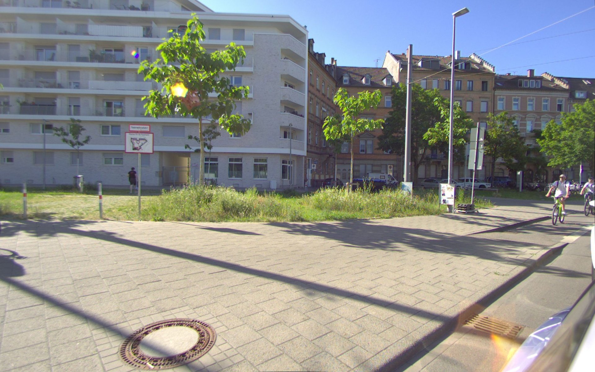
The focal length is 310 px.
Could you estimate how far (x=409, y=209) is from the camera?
40.1 ft

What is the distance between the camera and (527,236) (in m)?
8.72

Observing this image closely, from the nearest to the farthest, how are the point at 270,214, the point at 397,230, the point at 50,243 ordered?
the point at 50,243, the point at 397,230, the point at 270,214

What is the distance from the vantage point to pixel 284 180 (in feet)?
117

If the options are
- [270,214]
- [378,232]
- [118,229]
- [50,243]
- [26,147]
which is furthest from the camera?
[26,147]

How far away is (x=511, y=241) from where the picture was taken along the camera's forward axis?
24.5ft

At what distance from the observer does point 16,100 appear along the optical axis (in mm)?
32895

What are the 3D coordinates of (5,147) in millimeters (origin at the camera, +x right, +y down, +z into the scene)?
(-31162, -3627, 33274)

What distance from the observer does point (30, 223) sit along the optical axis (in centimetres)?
744

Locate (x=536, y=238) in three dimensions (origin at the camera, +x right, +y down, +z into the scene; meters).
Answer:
(6.48, 1.43, 8.21)

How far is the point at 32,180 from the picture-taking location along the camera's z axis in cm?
3394

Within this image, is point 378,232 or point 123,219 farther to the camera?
point 123,219

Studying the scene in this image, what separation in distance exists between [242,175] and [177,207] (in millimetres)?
25179

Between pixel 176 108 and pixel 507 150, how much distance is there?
3671 cm

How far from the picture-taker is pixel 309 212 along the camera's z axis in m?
11.3

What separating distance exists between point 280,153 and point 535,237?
27850 mm

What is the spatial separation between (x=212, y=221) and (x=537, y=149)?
2389 inches

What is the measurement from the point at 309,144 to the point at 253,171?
843 cm

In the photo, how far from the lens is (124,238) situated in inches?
241

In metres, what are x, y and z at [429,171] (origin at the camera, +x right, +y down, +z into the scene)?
(22.29, -1.66, 50.37)

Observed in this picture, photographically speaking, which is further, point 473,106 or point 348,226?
point 473,106

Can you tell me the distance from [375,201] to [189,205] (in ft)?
23.7

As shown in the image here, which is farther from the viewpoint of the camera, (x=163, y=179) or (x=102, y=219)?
(x=163, y=179)
